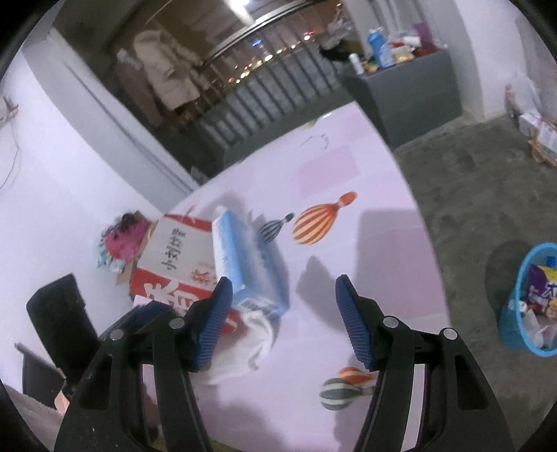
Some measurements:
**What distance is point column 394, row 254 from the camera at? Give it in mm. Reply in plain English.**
Measured from the camera, point column 394, row 254 is 173 millimeters away.

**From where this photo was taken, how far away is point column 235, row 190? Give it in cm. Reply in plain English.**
The estimated depth of point column 235, row 190 from the camera is 42.4 centimeters.

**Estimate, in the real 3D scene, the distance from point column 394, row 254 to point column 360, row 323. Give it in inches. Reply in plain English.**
The estimated distance from point column 360, row 323 to point column 394, row 254 is 4.8 inches.

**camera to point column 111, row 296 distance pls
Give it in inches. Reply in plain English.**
Along the camera's viewing axis, point column 111, row 296 is 40.9 inches out.

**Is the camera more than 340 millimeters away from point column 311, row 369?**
no

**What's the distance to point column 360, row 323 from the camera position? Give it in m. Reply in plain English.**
The estimated depth of point column 360, row 323 from the camera is 0.075 meters.

